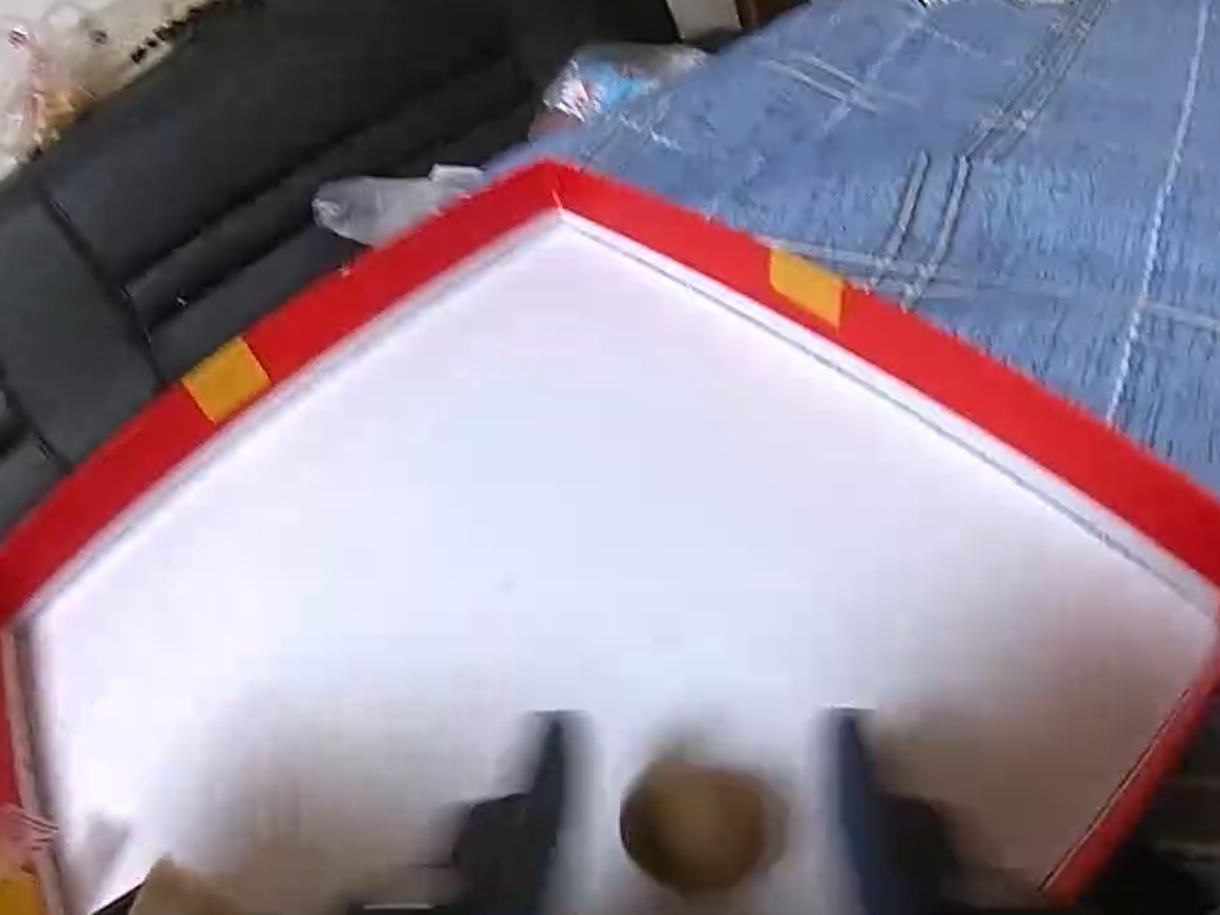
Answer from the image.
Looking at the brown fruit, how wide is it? 3.0 cm
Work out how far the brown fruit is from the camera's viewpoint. 13.8 cm
